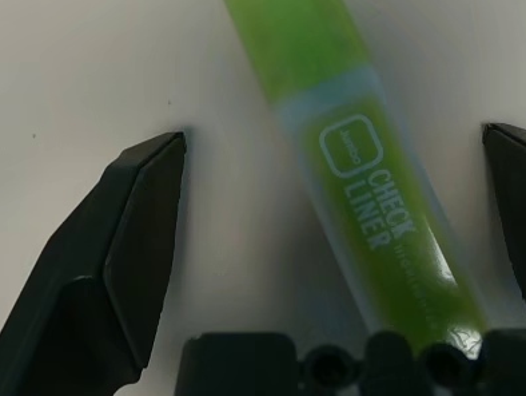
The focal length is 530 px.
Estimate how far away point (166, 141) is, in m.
0.115
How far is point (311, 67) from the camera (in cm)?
11.9
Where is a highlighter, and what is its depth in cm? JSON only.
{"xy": [385, 225], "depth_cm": 11.1}
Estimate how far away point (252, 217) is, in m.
0.123
